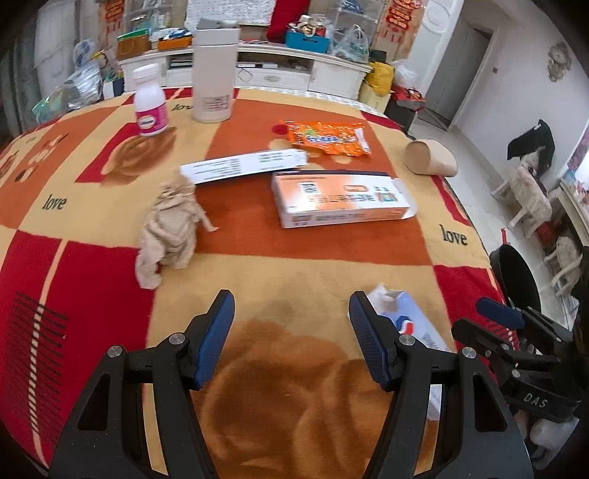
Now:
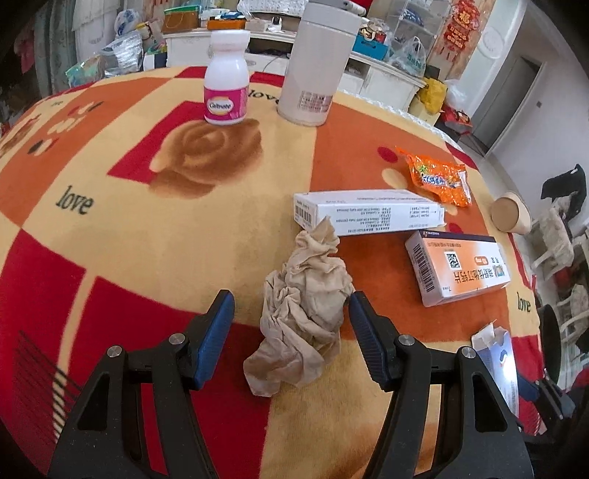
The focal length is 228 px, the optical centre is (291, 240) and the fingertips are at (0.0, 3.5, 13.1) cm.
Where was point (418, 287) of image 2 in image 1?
[278, 214]
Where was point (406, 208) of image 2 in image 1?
[255, 156]
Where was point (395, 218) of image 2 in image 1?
[245, 165]
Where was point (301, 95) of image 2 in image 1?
[203, 101]
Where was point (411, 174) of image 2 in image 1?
[291, 137]
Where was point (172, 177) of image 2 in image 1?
[114, 175]
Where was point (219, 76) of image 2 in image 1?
[143, 101]
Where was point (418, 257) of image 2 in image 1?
[275, 192]
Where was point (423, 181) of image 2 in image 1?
[308, 141]
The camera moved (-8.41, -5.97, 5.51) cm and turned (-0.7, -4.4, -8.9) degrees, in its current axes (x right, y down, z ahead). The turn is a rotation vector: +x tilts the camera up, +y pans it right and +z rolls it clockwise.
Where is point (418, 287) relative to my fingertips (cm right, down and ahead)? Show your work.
In image 1: (278, 214)
Lens distortion: too large to triangulate
Depth by eye ≈ 15.2 cm
Right of the camera ≈ 9.7 cm
Down from the camera ≈ 3.5 cm
From the fingertips = (right, down, depth) − fingertips = (9.7, 3.5, 15.2) − (0.0, 3.5, 13.1) = (9.7, 0.0, 2.1) cm
Between the fingers? no
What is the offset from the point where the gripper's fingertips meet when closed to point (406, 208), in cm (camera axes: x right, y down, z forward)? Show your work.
In image 1: (255, 156)
Lens distortion: too large to triangulate
Depth by eye ≈ 14.1 cm
Right of the camera ≈ 7.9 cm
Down from the camera ≈ -2.2 cm
From the fingertips = (right, down, depth) − fingertips = (7.9, -2.2, 14.1) − (0.0, 3.5, 13.1) = (7.9, -5.7, 1.0) cm
Between the fingers? no
